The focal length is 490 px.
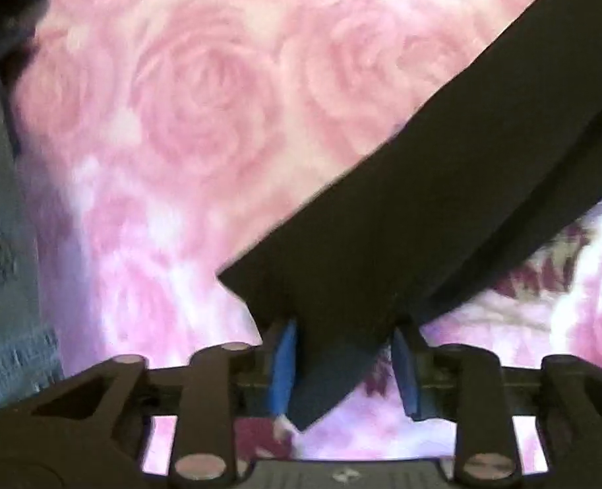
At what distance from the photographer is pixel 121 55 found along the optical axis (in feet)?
0.968

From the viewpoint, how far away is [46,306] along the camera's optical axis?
26.4 cm

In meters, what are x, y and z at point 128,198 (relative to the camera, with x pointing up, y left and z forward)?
(0.025, 0.098, 0.267)

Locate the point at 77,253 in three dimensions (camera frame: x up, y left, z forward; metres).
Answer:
(-0.007, 0.130, 0.267)

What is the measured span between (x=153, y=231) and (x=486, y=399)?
21.3cm

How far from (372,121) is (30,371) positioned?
203mm

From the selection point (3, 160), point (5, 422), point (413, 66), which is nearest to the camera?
point (5, 422)

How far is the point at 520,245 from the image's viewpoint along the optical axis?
0.208 meters

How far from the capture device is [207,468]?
65 millimetres

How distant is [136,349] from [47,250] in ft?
0.287

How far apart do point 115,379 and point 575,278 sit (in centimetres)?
20.3

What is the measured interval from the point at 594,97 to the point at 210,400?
220 millimetres

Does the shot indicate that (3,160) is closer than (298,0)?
Yes

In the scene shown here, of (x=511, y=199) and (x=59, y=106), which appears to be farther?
(x=59, y=106)

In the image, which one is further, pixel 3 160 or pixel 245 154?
pixel 245 154

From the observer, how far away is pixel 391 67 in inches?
9.94

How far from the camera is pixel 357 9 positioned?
26.7 cm

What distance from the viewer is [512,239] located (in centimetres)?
20.8

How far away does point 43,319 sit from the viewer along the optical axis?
197 millimetres

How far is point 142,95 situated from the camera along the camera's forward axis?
282mm

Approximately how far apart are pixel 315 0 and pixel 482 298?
7.81 inches

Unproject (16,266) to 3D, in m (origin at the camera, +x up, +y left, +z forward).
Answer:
(-0.011, 0.123, 0.189)

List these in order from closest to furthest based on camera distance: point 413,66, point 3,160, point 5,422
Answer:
point 5,422 < point 3,160 < point 413,66
